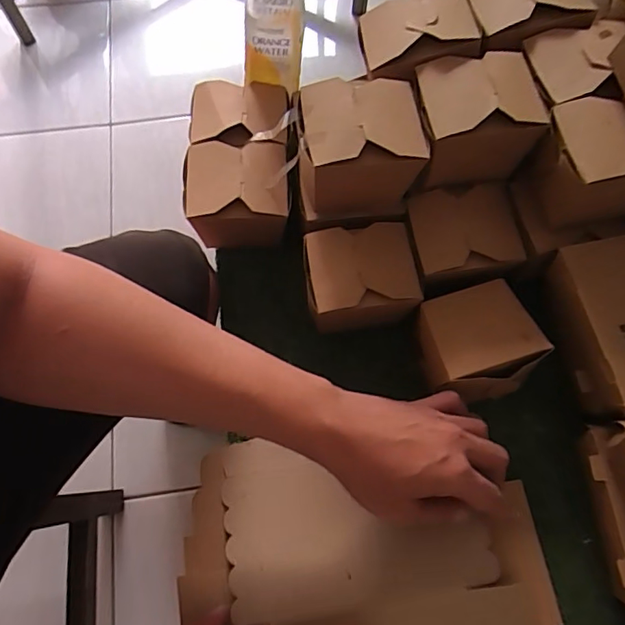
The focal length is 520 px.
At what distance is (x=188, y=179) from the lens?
49.9 centimetres

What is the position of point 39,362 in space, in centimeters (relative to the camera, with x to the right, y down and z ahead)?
(-17.1, 3.1, 32.4)

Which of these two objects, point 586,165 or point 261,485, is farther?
point 261,485

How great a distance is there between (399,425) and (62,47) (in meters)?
1.591

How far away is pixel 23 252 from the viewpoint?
0.334 m

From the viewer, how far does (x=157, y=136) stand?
1167 mm

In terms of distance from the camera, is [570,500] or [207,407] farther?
[570,500]

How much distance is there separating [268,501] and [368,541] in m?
0.094

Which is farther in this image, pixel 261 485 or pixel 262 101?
pixel 262 101

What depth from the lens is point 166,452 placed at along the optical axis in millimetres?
904

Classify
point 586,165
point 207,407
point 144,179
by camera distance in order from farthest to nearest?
point 144,179
point 586,165
point 207,407

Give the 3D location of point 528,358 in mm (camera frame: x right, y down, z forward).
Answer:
(186, 39, 443)

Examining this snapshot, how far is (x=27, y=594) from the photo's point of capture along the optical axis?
78.8 centimetres

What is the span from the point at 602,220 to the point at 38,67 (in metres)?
1.419

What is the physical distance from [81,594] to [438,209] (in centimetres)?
68.2

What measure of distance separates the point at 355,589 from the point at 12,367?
315 millimetres

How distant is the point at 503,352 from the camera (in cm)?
44.4

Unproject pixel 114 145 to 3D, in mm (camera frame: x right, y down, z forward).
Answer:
(-450, -380, 1173)

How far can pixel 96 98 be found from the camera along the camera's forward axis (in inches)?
52.92

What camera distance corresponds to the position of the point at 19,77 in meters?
1.333

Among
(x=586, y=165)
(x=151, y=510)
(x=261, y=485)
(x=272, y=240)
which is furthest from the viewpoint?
(x=151, y=510)

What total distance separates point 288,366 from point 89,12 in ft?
4.736

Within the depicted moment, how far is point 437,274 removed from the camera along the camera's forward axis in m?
0.480
